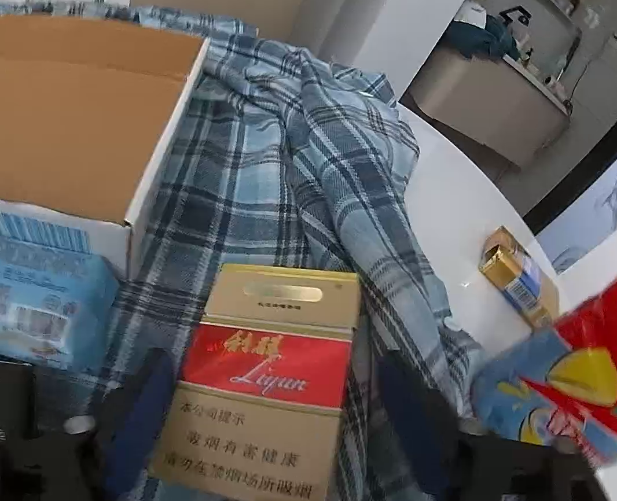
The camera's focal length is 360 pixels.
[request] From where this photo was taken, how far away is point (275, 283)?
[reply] Point (275, 283) sits about 5.1 inches away.
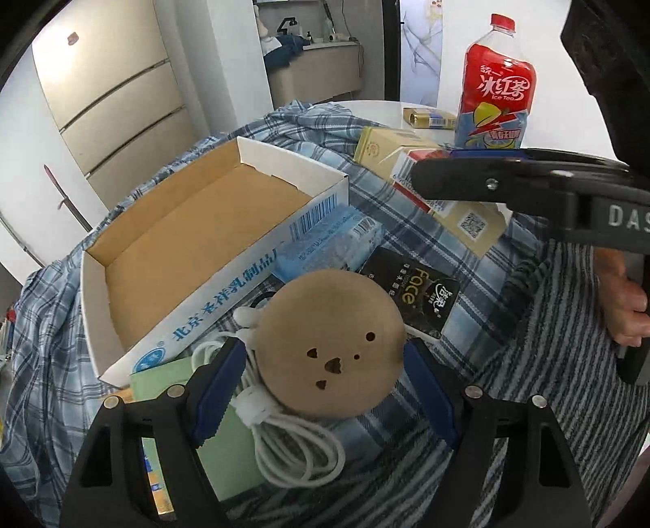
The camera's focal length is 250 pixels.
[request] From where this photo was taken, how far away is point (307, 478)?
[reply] Point (307, 478) sits about 3.7 inches away.
